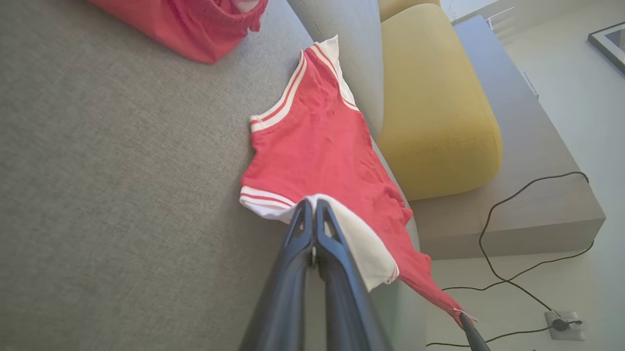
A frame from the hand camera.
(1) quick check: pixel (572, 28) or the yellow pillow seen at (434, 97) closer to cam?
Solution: the yellow pillow seen at (434, 97)
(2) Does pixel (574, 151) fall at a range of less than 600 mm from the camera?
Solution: no
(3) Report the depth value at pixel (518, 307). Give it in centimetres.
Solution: 79 cm
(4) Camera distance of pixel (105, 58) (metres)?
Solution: 0.14 m
